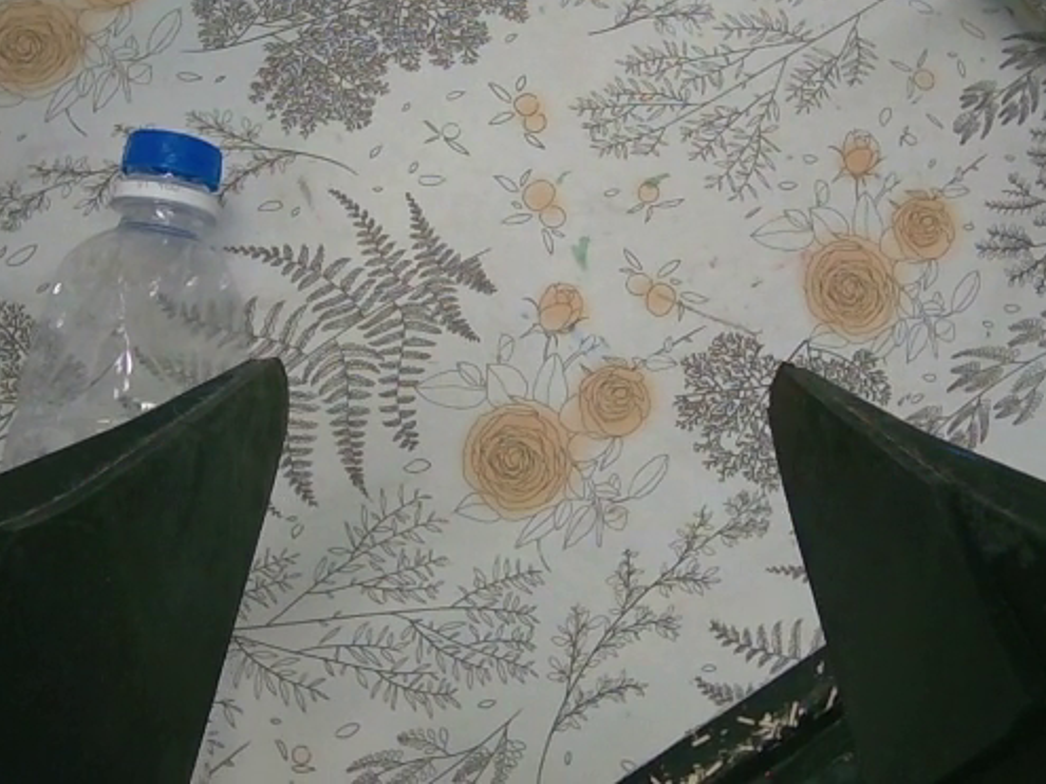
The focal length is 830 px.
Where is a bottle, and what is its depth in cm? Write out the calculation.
Location: (142, 320)
Endpoints: (52, 285), (248, 350)
Apparent span = sqrt((248 - 52)^2 + (350 - 285)^2) = 206 px
True span ≈ 7.2 cm
Distance from the camera = focal length * true span / apparent span = 830 * 7.2 / 206 = 29.0 cm
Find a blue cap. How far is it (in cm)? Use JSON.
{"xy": [157, 151], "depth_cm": 26.0}
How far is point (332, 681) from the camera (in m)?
0.279
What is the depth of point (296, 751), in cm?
27.3
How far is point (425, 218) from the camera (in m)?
0.311
